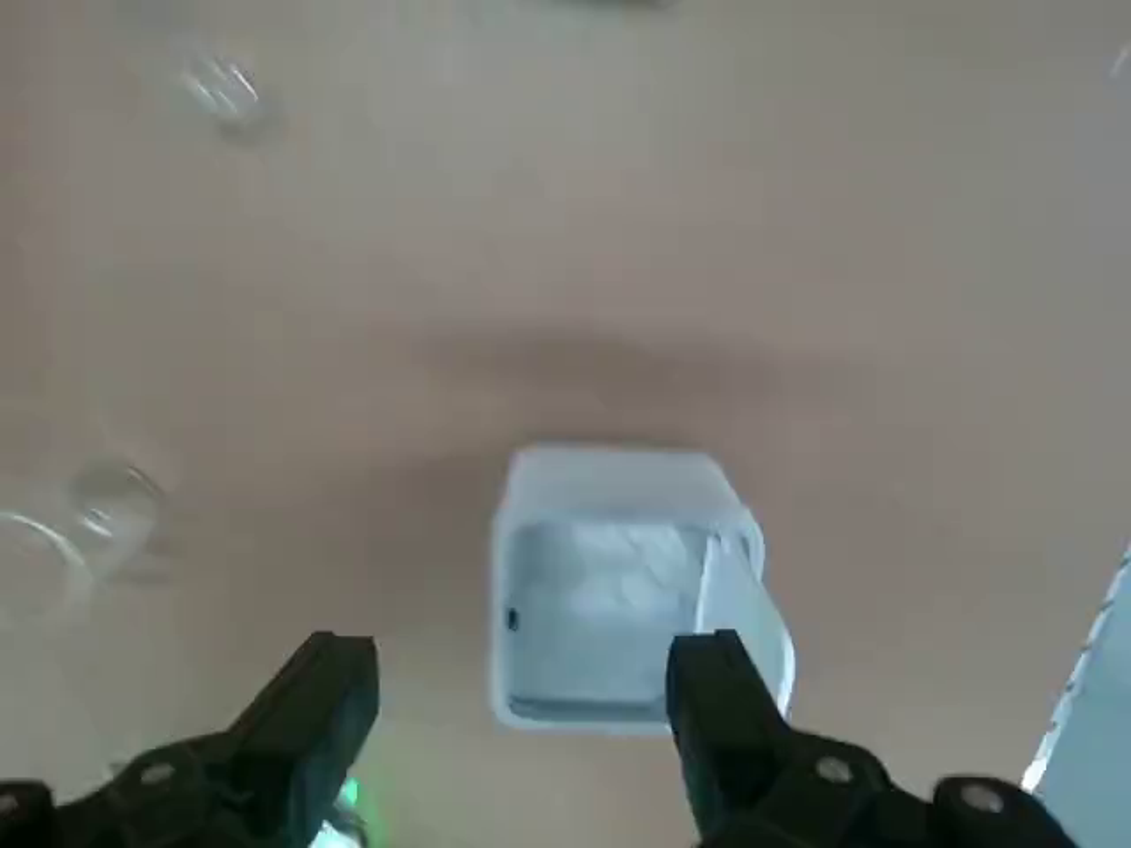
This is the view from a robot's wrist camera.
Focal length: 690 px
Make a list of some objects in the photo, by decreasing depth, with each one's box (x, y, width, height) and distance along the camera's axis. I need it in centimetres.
white plastic container: [491, 445, 304, 288]; 49.5 cm
clear plastic cup: [0, 403, 163, 229]; 48.9 cm

